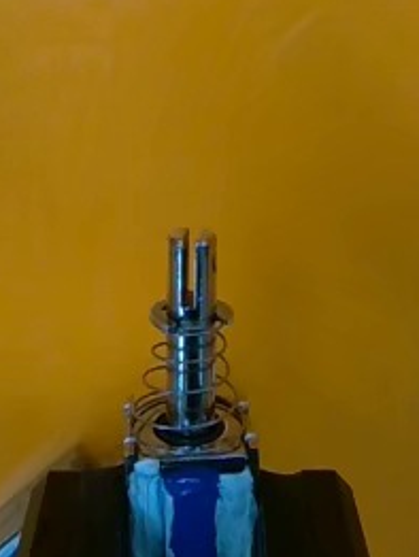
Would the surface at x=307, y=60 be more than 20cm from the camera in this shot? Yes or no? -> No.
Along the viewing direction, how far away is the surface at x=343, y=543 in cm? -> 9.8cm.
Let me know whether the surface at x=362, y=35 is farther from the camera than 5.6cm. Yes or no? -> Yes.
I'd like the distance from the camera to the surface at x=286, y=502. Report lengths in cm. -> 10.4cm.
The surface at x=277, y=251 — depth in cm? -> 14.7cm.
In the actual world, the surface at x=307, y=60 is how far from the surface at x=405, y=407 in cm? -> 6.5cm.
